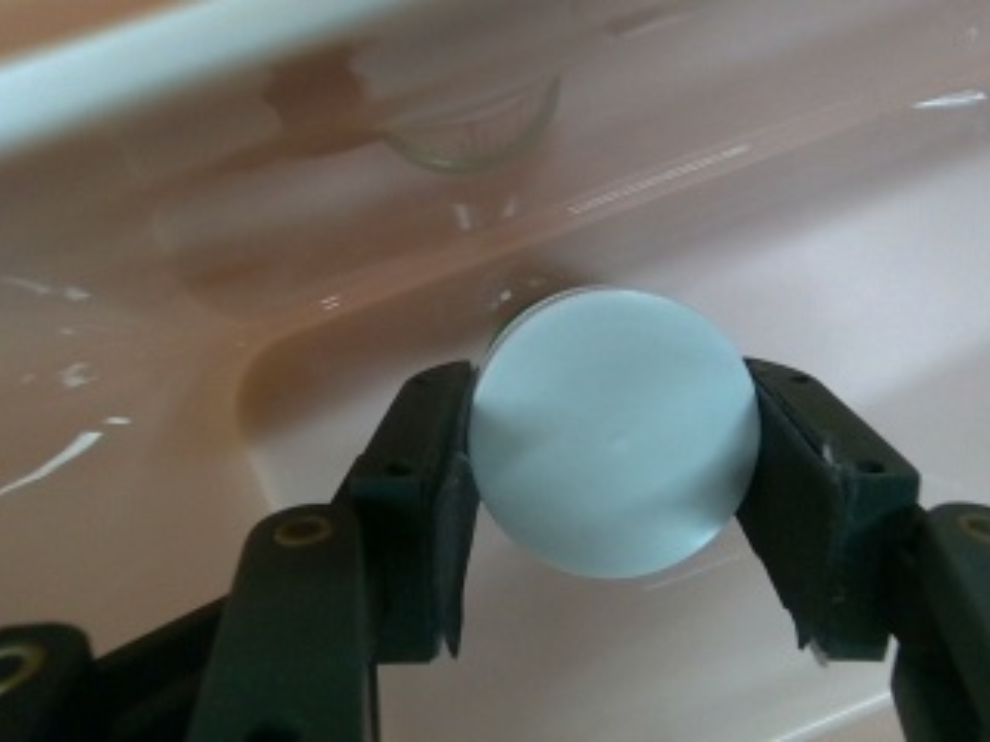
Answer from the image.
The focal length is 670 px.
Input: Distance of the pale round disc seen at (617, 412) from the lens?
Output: 9.0 centimeters from the camera.
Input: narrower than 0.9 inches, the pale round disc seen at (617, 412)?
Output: No
